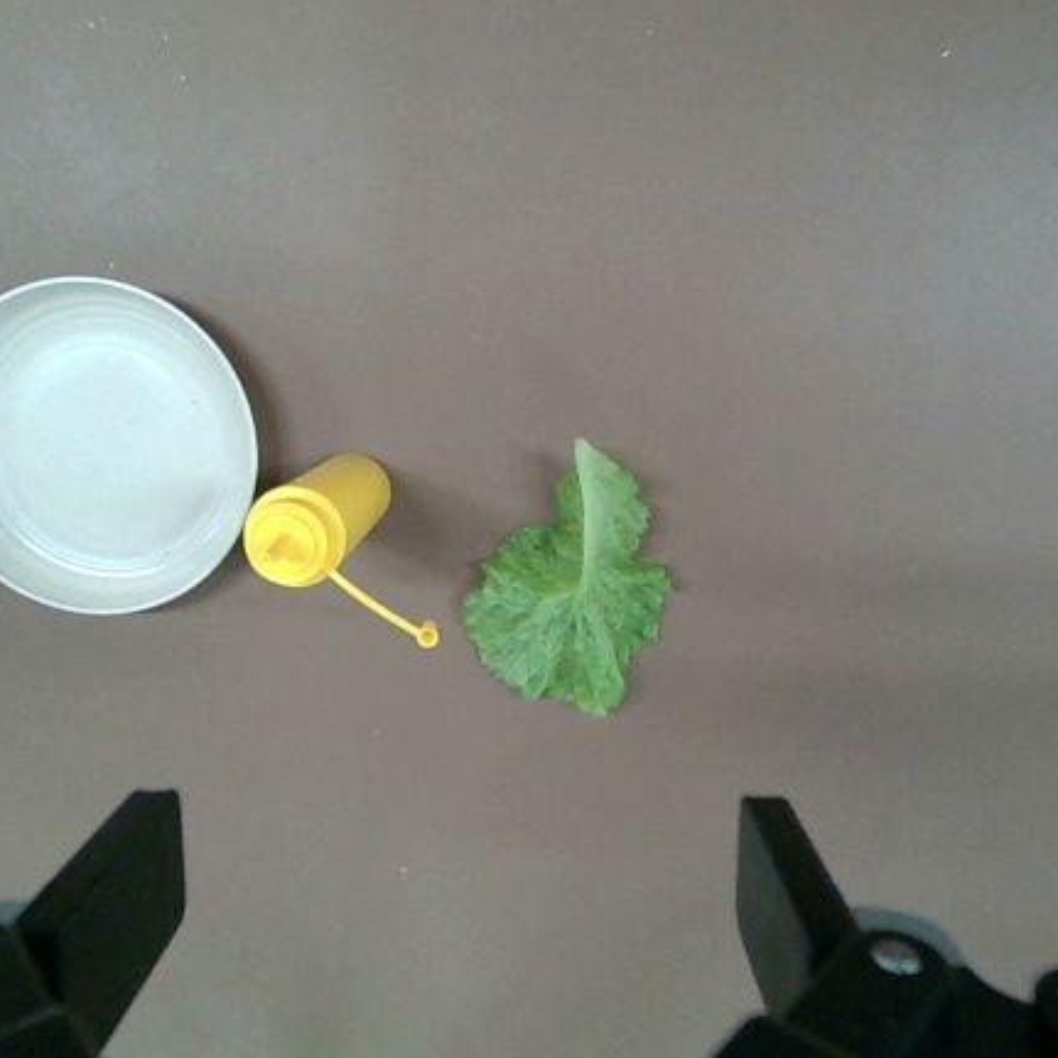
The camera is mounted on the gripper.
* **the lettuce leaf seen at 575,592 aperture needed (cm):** 11
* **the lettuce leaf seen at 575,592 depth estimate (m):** 0.56
